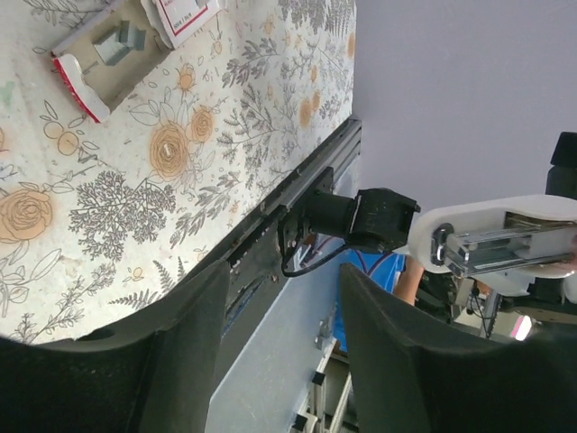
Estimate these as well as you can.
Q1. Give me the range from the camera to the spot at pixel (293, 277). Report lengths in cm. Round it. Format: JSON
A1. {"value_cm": 55}

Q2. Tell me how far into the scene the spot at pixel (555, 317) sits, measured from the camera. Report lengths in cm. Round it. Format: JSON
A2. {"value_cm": 49}

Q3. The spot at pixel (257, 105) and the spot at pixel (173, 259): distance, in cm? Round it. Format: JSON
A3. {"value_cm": 18}

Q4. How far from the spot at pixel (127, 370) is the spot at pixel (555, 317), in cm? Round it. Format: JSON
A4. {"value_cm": 60}

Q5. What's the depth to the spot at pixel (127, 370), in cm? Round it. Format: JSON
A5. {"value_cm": 6}

